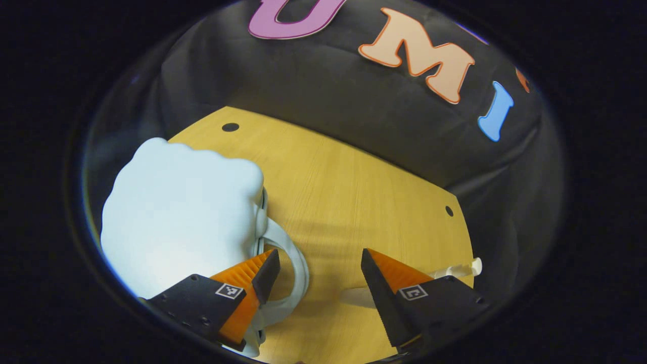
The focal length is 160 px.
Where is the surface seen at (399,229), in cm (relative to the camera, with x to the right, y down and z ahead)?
(20.2, 13.1, 37.8)

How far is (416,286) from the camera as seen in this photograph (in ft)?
0.218

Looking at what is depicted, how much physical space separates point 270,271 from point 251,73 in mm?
562

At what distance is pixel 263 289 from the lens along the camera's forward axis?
0.294 ft

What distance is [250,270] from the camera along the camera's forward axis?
98mm

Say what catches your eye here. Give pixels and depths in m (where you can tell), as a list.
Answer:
- wooden table (354, 192): 0.413 m
- white pump bottle (460, 268)

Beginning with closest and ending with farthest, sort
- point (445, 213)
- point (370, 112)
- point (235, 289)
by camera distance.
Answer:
point (235, 289) < point (370, 112) < point (445, 213)

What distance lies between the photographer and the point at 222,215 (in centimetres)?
11.7

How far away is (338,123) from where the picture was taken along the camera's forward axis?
470mm

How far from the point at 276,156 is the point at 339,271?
0.342 metres

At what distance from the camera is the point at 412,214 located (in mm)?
434

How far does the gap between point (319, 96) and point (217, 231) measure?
45.1 cm

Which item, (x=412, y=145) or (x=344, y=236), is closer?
(x=344, y=236)

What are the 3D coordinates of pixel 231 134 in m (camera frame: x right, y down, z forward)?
(-0.274, -0.174, 0.406)

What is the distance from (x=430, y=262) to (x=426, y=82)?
0.571 m

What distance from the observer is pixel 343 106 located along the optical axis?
1.363 feet

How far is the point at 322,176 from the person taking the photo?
1.358 feet

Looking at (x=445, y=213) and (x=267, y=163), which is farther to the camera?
(x=445, y=213)
